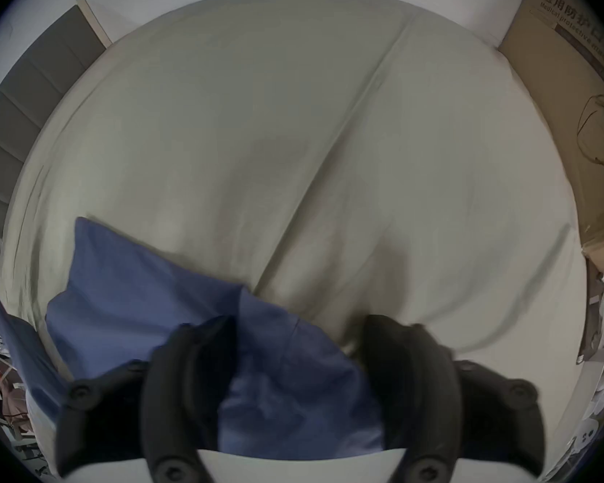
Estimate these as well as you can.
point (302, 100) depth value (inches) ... 5
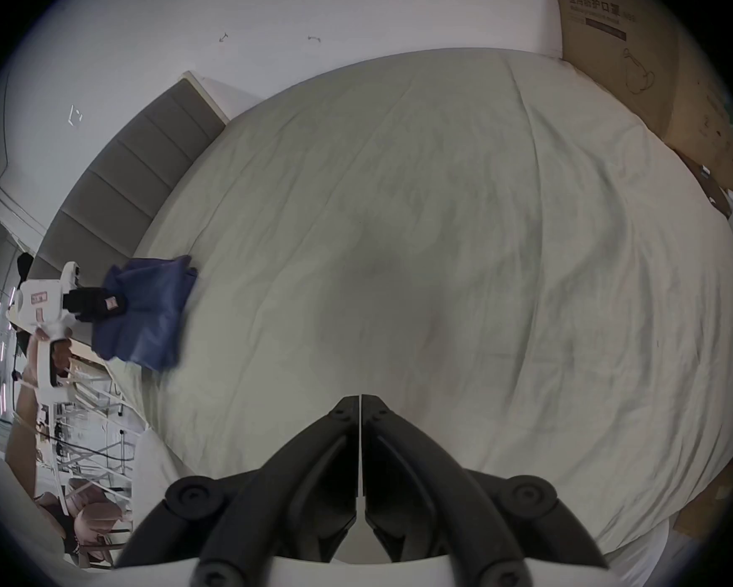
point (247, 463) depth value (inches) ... 6
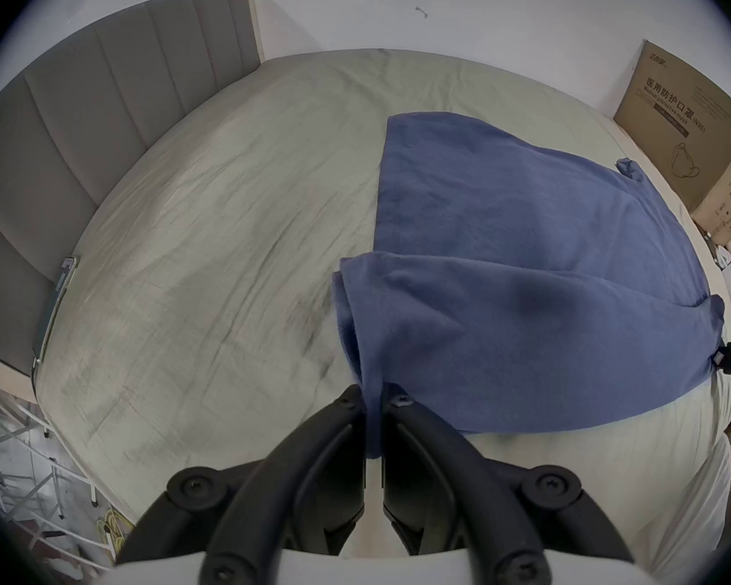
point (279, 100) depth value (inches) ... 13
